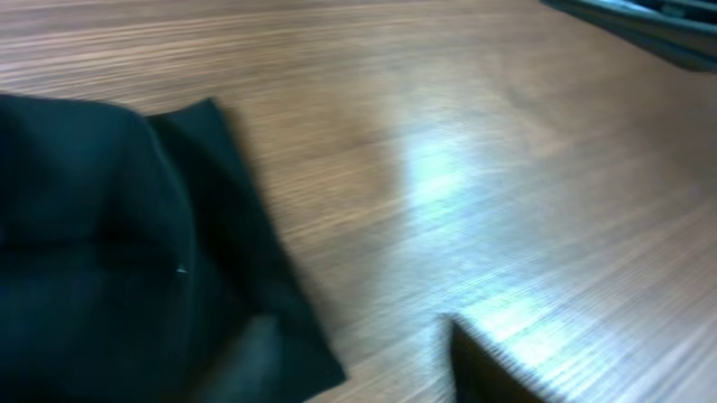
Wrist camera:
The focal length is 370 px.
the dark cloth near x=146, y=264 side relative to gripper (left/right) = left
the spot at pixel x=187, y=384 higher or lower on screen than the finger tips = lower
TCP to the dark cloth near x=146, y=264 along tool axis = 8.3cm
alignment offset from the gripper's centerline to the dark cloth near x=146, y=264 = 11.0cm left, 3.9cm down
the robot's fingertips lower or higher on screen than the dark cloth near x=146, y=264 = lower
